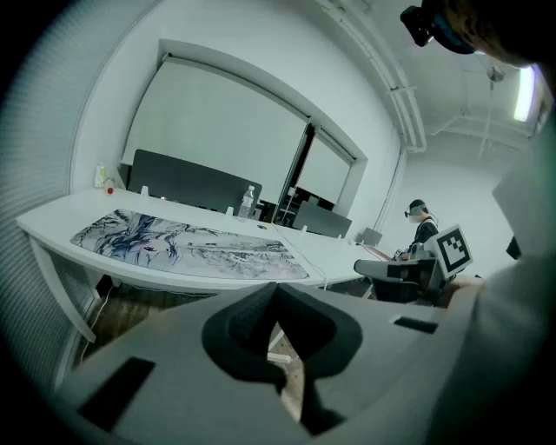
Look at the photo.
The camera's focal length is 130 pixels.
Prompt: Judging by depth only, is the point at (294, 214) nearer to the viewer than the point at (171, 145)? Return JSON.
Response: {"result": false}

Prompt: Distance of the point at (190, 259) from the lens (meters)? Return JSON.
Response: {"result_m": 0.328}

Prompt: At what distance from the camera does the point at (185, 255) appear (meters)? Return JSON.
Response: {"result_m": 0.334}

